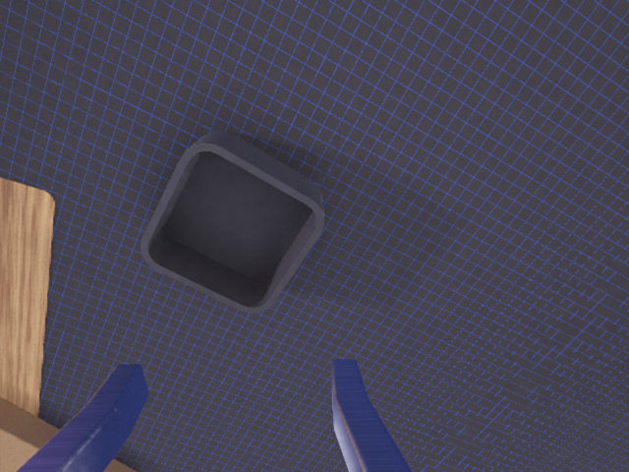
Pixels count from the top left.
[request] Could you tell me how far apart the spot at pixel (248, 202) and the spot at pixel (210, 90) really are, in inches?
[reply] 2.9
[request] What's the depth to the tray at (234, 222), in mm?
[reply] 279
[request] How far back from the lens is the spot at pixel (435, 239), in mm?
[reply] 290
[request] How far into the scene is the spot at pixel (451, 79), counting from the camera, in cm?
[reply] 24.4
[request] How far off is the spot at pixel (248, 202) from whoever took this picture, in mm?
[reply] 273
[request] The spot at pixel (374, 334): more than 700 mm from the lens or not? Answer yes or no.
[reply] No
